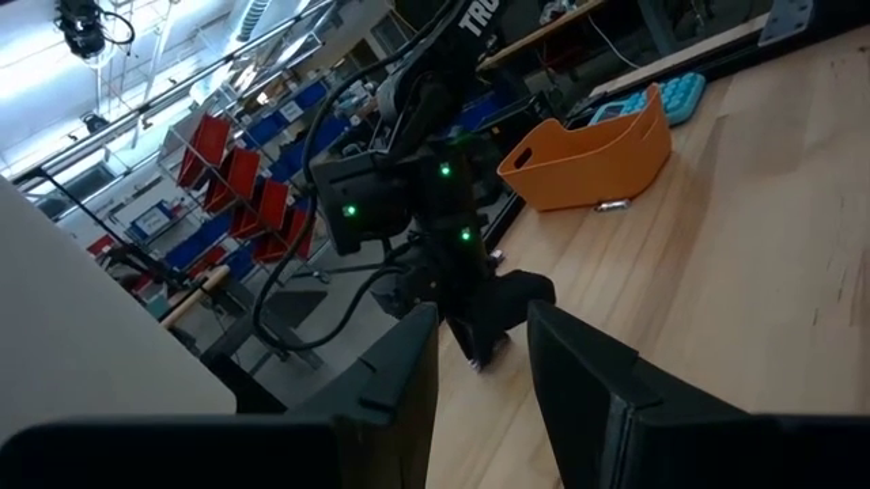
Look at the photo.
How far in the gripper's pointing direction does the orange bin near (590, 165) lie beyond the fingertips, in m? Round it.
0.41 metres
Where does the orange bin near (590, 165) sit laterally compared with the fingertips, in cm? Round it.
16 centimetres right
